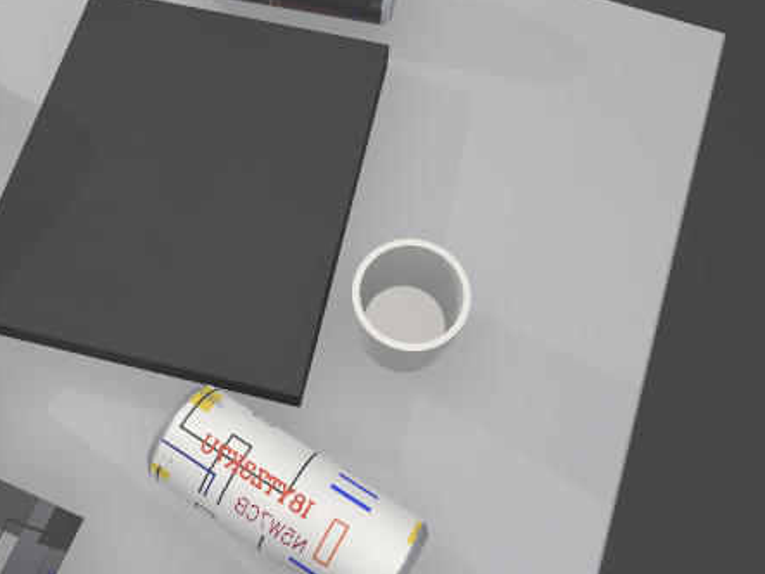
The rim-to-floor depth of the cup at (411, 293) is 5.0 cm.
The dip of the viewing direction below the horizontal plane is 69 degrees.
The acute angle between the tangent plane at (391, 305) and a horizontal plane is 0 degrees.
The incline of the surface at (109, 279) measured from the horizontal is 0 degrees.
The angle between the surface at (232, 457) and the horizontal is 1 degree.
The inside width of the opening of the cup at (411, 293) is 5.2 cm.
